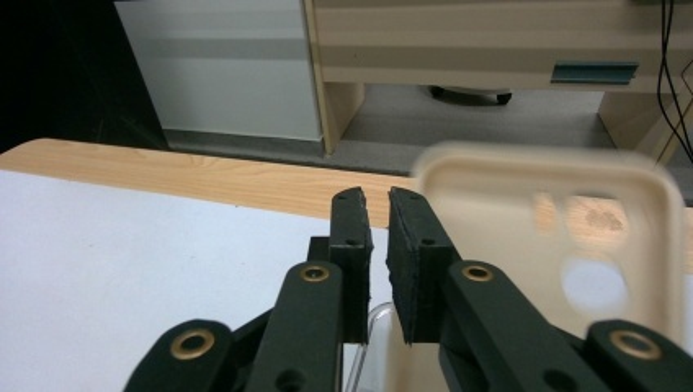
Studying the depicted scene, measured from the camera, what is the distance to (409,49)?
119.4cm

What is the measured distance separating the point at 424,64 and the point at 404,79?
8.7cm

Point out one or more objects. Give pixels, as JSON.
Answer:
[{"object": "phone case", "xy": [564, 245]}]

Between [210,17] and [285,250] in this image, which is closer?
[285,250]

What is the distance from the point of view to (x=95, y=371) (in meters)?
0.197

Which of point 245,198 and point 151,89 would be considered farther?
point 151,89

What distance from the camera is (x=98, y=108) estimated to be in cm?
126.8

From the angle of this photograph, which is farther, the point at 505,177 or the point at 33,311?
the point at 33,311

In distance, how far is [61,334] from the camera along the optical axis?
0.718 ft

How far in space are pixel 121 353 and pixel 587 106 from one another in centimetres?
203.1

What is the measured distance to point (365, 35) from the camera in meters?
1.206

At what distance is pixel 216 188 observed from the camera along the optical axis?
0.364 meters

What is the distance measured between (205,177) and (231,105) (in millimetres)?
1250

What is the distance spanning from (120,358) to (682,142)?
1.477 meters

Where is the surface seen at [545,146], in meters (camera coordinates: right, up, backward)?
(0.821, 0.201, -1.455)

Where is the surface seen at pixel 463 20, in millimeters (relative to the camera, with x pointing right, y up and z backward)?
(362, 538, -1087)

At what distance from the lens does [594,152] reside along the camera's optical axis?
1394mm

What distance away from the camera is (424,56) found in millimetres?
1195
